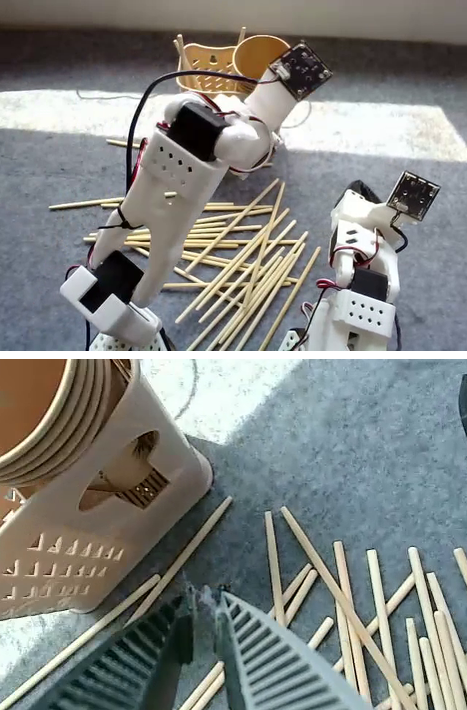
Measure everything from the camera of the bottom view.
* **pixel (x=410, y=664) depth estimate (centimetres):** 27.9
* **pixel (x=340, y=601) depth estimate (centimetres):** 28.1
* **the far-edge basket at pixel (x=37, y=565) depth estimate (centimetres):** 20.4
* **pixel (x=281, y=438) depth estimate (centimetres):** 31.1
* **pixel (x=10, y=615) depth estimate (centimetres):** 22.1
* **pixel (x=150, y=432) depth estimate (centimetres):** 20.4
